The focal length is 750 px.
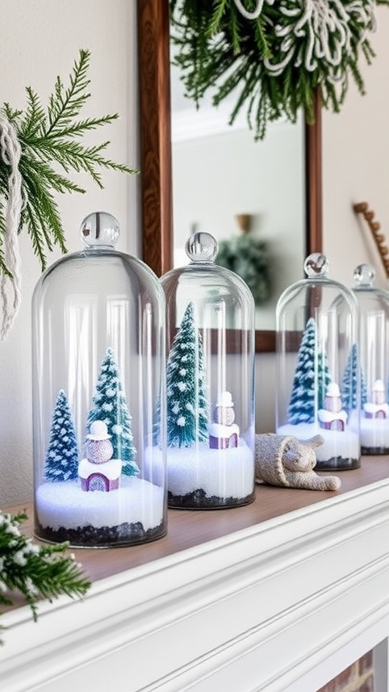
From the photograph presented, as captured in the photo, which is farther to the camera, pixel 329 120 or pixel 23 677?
pixel 329 120

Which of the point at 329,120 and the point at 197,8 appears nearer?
the point at 197,8

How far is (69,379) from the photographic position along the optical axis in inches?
27.9

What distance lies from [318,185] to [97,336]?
867 millimetres

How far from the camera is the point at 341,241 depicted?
5.20ft

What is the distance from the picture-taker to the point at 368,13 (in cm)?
138

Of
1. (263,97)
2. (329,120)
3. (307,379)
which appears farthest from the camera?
(329,120)

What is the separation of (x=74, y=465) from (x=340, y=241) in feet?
3.40

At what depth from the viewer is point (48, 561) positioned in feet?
1.71

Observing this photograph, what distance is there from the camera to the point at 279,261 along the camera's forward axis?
1.32 meters

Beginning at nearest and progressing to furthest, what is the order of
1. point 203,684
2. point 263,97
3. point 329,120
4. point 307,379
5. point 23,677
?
point 23,677, point 203,684, point 307,379, point 263,97, point 329,120

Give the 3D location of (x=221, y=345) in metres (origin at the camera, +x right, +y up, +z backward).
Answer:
(0.03, 0.00, -0.84)

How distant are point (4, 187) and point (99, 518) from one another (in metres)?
0.32

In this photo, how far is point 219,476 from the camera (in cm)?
80

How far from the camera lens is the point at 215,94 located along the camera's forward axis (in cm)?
118

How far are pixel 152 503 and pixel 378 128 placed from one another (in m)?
1.34

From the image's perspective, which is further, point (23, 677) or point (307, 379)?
point (307, 379)

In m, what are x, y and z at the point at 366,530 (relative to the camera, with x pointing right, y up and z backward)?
(0.22, -0.24, -0.97)

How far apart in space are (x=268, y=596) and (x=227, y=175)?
26.4 inches

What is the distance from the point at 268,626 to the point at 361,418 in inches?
18.9

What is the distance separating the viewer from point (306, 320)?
3.60 feet

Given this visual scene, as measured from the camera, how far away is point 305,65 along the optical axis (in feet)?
4.16

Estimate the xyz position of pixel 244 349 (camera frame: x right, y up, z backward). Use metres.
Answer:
(0.06, 0.00, -0.88)
